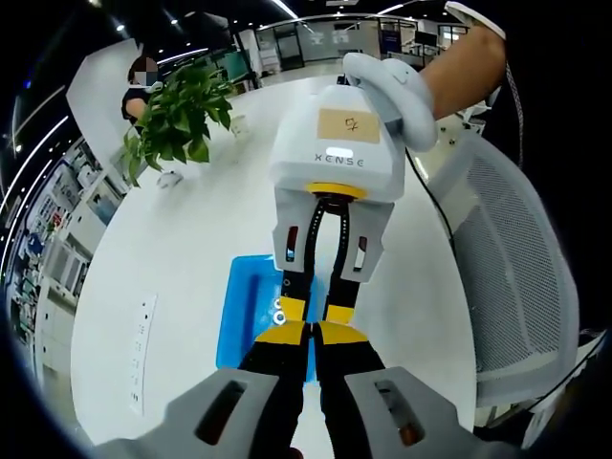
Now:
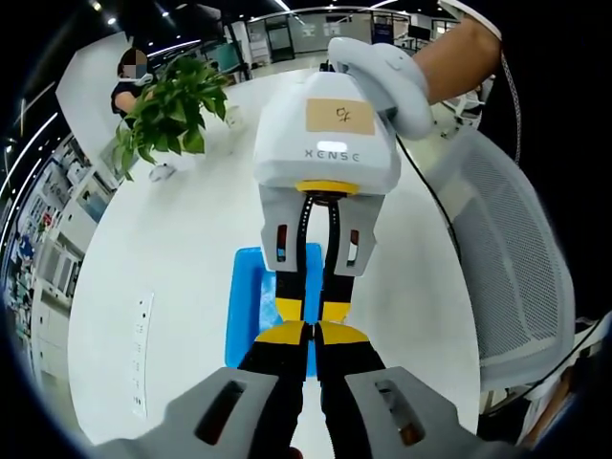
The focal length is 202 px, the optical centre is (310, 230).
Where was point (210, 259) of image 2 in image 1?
[211, 266]
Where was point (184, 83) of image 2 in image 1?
[189, 93]
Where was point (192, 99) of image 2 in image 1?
[197, 110]
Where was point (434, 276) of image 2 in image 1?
[434, 288]
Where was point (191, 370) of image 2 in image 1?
[187, 372]
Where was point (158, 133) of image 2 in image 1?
[163, 142]
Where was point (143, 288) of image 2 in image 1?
[147, 291]
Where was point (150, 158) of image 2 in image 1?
[157, 165]
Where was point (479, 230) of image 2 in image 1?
[483, 240]
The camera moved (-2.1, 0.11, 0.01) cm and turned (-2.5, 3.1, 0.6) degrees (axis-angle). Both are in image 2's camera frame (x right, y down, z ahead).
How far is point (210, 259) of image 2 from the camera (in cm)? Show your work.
Match in image 1: (211, 266)
Lens distortion: too large to triangulate
Depth by eye ≈ 33.7 cm
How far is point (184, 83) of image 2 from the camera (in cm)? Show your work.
Match in image 1: (189, 93)
Lens distortion: too large to triangulate
Depth by eye ≈ 33.1 cm
